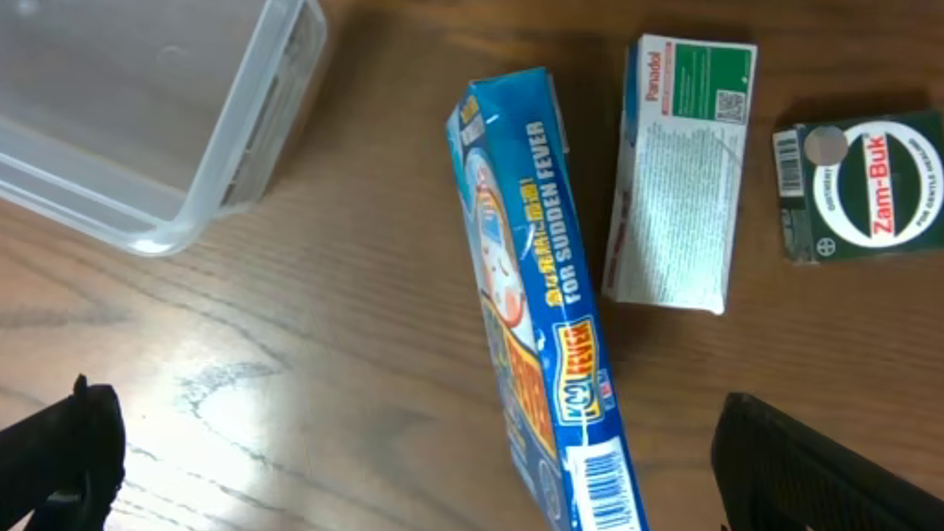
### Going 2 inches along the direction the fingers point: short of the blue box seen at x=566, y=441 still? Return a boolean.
true

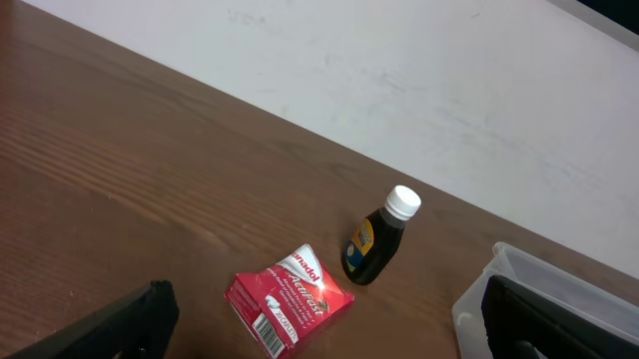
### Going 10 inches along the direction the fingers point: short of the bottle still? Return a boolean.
false

